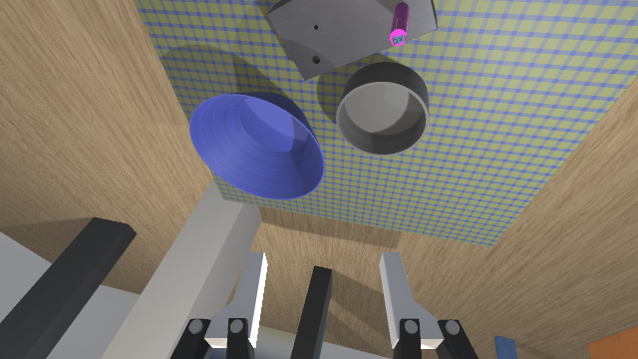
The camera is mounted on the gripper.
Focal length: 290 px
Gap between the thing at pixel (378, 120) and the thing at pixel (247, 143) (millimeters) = 32
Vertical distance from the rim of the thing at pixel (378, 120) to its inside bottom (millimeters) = 44
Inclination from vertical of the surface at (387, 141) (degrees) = 0
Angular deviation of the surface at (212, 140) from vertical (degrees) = 29
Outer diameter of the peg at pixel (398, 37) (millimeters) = 14
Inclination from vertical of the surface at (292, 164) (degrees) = 30
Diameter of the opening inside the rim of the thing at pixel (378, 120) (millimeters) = 111
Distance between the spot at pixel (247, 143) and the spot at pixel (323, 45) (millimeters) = 241
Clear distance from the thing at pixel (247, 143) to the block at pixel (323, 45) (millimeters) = 39
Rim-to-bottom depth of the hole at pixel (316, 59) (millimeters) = 10
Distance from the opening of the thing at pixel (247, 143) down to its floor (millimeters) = 75
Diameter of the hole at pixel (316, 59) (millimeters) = 10
